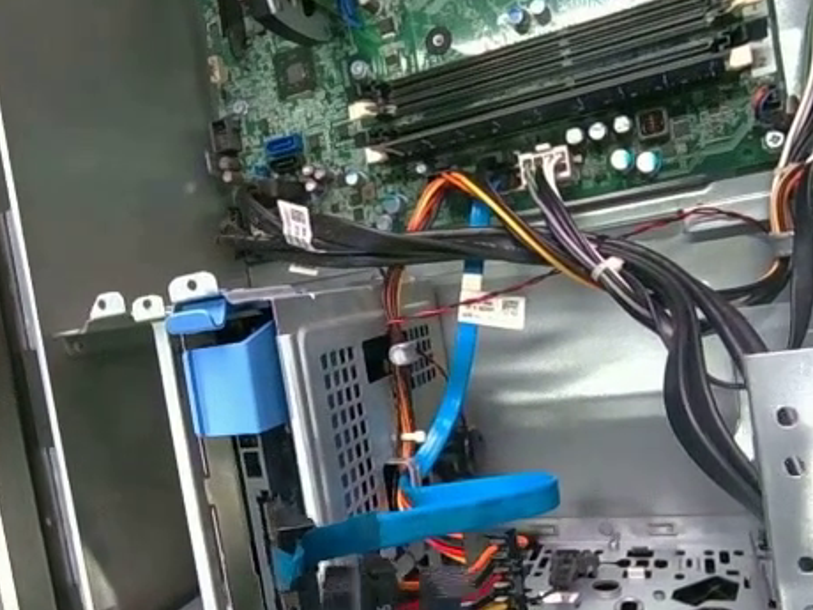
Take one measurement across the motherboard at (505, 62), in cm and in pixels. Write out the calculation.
Physical size ≈ 24.9 cm
Endpoints: (209, 62), (776, 62)
Size in pixels = 776 - 209 = 567 px
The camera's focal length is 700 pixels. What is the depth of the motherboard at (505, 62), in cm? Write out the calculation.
Depth = focal length * physical size / size in pixels = 700 * 24.9 / 567 = 30.7 cm
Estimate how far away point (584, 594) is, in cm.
26.6
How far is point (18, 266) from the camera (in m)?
0.221
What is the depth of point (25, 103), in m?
0.232
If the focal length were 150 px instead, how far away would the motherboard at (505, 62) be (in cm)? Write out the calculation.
Depth = focal length * physical size / size in pixels = 150 * 24.9 / 567 = 6.6 cm
